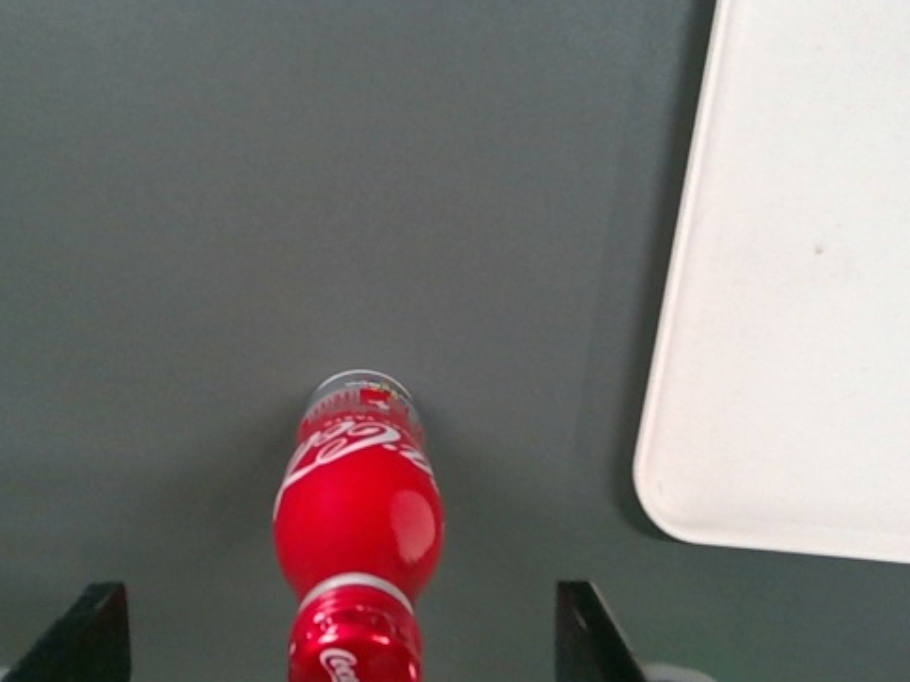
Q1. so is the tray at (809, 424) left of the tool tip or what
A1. Nope.

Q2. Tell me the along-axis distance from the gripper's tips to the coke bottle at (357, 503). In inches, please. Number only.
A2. 1.6

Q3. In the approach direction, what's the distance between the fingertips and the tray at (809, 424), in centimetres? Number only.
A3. 17.9

